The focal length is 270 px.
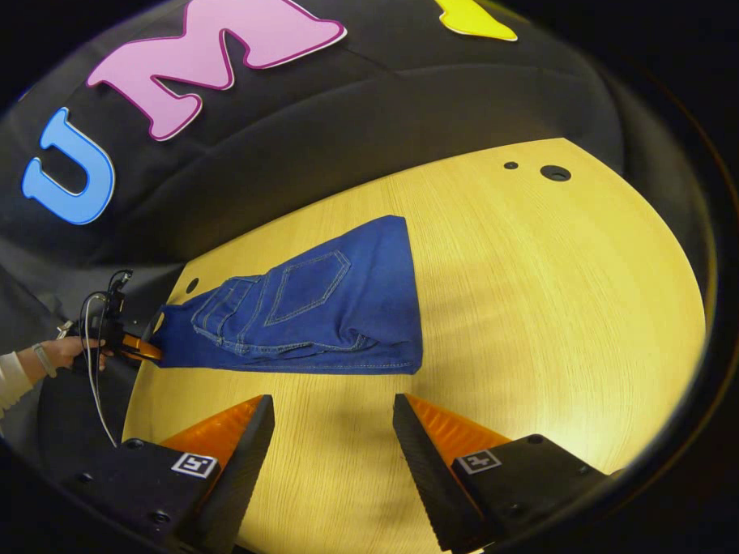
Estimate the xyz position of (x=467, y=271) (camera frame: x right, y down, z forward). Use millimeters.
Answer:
(106, -7, 267)

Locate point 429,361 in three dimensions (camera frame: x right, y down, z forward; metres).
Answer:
(0.058, 0.086, 0.222)

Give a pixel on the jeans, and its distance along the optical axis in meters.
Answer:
(323, 315), 0.279 meters

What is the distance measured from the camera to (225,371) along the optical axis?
32.9cm

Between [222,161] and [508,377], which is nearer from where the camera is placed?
[508,377]

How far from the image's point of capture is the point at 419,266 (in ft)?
0.978

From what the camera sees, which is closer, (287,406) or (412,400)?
(412,400)

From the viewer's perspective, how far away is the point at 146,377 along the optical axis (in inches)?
16.99

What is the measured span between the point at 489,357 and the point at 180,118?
1.784 feet

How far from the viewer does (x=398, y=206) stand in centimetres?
38.6

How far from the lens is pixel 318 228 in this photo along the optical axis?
0.441 metres

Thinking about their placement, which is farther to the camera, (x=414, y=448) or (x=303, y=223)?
(x=303, y=223)

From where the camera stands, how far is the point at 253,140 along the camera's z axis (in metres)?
0.348

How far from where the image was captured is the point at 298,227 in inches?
18.64

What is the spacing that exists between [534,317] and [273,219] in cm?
52.4

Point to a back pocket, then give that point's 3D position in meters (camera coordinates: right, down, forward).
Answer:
(309, 287), at (-0.076, 0.016, 0.321)

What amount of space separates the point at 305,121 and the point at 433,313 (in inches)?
14.60

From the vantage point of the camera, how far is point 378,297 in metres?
0.270

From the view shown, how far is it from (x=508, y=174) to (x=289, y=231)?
412 millimetres
